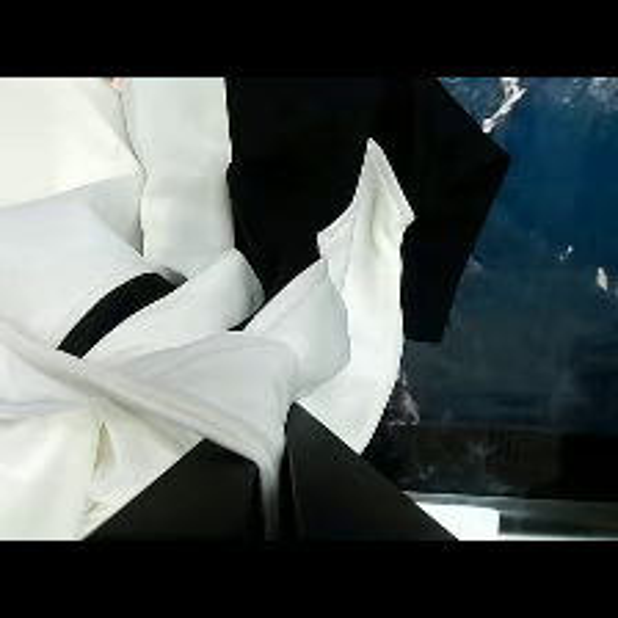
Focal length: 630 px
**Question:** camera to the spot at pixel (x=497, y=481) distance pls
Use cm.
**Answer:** Roughly 38.7 centimetres.

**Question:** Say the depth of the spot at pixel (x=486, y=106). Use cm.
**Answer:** Roughly 33.3 centimetres.

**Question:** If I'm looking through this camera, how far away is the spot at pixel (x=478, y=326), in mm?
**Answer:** Roughly 365 millimetres.

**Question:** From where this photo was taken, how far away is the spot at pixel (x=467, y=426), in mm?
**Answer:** Roughly 381 millimetres.

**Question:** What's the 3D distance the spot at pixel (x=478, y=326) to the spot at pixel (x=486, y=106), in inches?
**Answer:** Roughly 4.7 inches.

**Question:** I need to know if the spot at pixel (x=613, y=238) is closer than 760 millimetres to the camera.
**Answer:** Yes.

